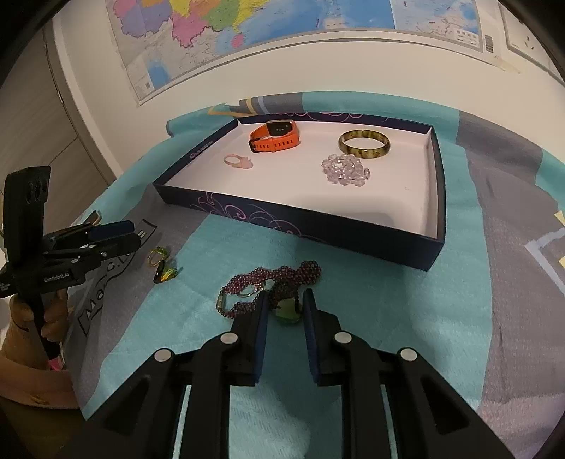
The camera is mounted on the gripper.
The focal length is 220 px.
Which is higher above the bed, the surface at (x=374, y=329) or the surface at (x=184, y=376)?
the surface at (x=184, y=376)
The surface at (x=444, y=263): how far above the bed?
0.0 centimeters
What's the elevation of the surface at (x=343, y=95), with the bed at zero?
3.6 centimeters
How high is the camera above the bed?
12.2 centimeters
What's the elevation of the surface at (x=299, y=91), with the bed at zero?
4.2 centimeters
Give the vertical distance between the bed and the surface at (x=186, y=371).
5.4 centimeters
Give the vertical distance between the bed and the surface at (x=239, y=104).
3.4 centimeters
